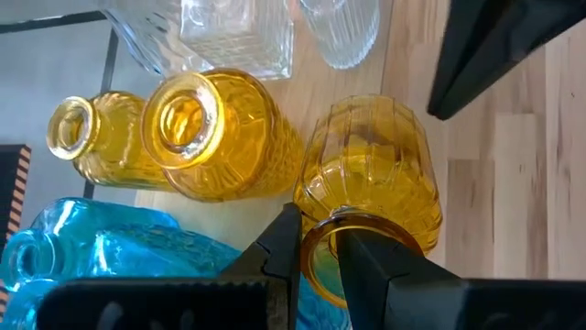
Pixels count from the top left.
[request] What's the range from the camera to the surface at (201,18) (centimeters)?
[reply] about 17 cm
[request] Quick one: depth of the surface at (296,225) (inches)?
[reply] about 3 in
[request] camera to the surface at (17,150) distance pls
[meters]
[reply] about 1.83 m
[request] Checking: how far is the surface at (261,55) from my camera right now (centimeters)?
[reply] about 20 cm
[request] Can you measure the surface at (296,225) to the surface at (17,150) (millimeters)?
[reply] about 2457 mm
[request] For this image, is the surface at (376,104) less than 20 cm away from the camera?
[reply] yes
